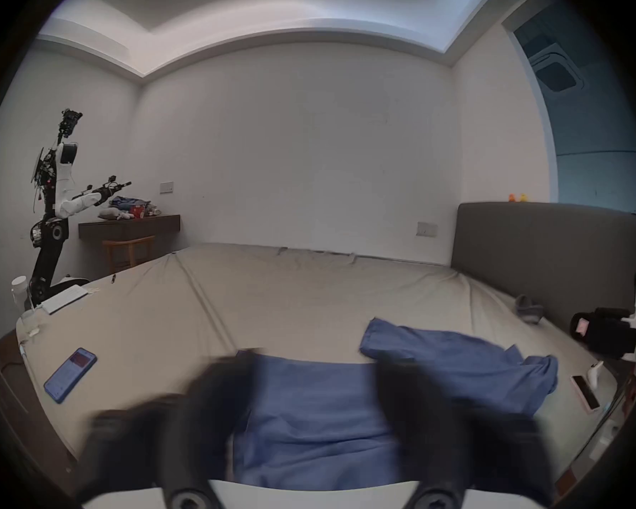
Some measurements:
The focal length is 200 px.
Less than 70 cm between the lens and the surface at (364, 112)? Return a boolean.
False
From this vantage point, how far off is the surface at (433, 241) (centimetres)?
141.4
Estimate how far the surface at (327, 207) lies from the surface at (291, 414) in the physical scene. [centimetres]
132.5
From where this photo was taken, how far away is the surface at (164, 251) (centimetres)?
152.5
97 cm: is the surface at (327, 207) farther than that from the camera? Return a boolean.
True
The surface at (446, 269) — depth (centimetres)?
127.0
